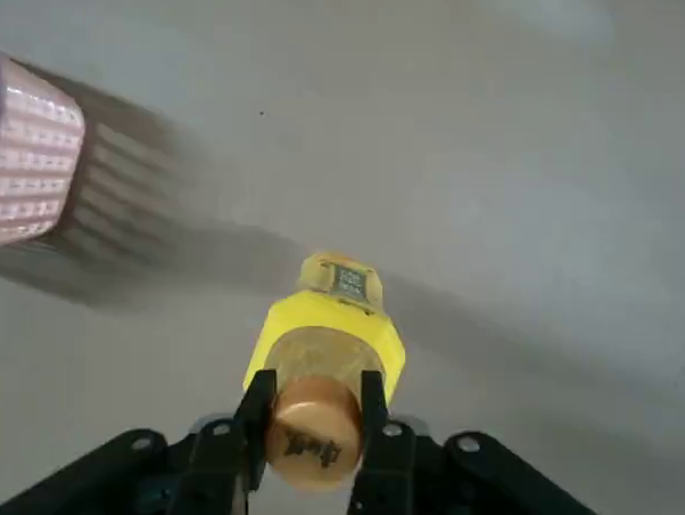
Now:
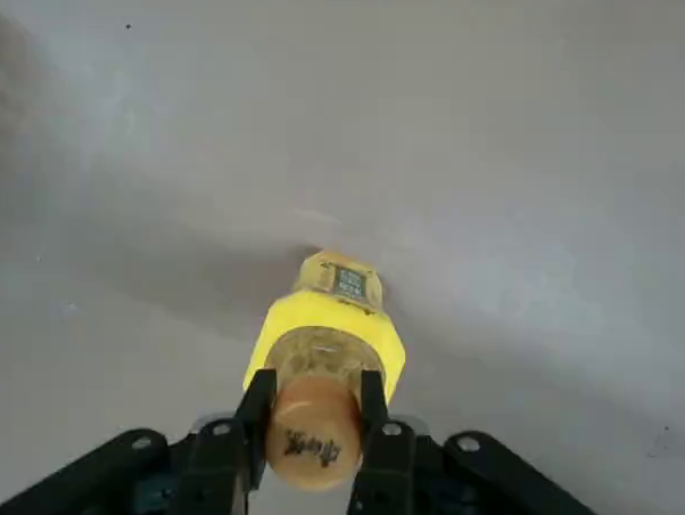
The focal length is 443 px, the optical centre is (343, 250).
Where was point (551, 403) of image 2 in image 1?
[598, 355]
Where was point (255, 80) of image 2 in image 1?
[359, 141]
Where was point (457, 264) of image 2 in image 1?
[521, 261]
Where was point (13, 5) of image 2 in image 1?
[180, 110]
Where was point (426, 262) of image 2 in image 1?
[497, 262]
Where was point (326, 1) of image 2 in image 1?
[406, 74]
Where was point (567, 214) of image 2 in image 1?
[601, 214]
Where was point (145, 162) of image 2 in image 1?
[286, 212]
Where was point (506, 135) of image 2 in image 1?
[551, 159]
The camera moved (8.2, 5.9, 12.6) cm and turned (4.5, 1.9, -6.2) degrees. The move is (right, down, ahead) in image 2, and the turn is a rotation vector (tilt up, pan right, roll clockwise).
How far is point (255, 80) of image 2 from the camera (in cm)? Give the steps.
Match in image 1: (359, 141)
Lens distortion: small
Corrected for the turn = (359, 141) rotated by (-4.5, -1.9, 6.2) degrees = (354, 179)
Shift in x = 354 - 255 = 99 px
Pixels from centre = 354 - 343 = 11 px
Depth = (focal length * move right - pixels from centre * move ahead) / shift = (443 * 8.2 - 11 * 12.6) / 99 = (3632.6 - 138.6) / 99 = 3494 / 99 = 35.3 cm
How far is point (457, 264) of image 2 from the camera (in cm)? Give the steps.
Match in image 1: (521, 261)
Lens distortion: small
Corrected for the turn = (521, 261) rotated by (-4.5, -1.9, 6.2) degrees = (501, 314)
Shift in y = 314 - 264 = 50 px
Pixels from centre = 314 - 250 = 64 px
Depth = (focal length * move down - pixels from centre * move ahead) / shift = (443 * 5.9 - 64 * 12.6) / 50 = (2613.7 - 806.4) / 50 = 1807.3 / 50 = 36.1 cm
